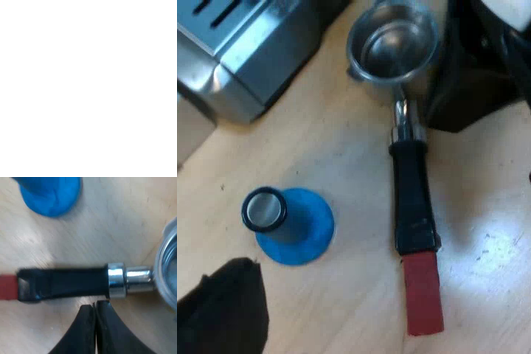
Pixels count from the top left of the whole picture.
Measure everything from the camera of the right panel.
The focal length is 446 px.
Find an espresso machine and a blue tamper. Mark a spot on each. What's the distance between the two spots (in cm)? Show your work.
Espresso machine: at (254, 52), depth ≈ 27.2 cm
Blue tamper: at (287, 225), depth ≈ 23.8 cm
Difference in the image plane ≈ 10.6 cm
Depth difference = 27.2 − 23.8 = 3.4 cm
Total distance = √(difference in the image plane² + depth difference²) = √(10.6² + 3.4²) = 11.1 cm
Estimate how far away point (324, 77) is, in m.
0.319
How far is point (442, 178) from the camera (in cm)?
29.9
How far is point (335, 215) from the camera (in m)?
0.297
